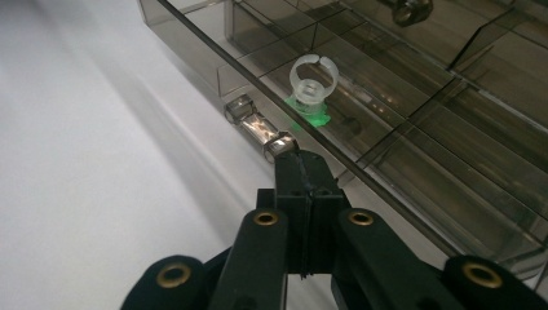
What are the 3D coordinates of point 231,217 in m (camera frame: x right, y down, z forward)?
(-0.020, 0.031, 0.138)

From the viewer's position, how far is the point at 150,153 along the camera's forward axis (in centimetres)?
15.4

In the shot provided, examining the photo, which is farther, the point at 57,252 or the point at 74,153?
the point at 74,153

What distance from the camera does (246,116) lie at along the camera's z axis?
0.115 metres

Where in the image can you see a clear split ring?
(310, 80)

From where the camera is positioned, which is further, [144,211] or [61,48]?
[61,48]

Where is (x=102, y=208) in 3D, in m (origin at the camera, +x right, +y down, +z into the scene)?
(-0.081, 0.026, 0.133)

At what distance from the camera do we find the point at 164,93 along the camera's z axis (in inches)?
7.17

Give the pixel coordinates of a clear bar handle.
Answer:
(259, 129)

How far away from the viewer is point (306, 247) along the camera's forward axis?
0.230 feet

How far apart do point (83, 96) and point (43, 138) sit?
0.117 feet

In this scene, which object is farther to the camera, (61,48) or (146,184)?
(61,48)

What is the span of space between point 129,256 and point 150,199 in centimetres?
2.8

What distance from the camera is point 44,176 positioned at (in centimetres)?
13.9

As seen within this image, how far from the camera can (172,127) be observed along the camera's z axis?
16.7cm

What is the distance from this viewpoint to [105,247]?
4.84 inches

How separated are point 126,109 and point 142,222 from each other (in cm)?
7.7

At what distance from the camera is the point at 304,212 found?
0.069 metres

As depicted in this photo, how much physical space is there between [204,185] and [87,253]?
0.191 ft
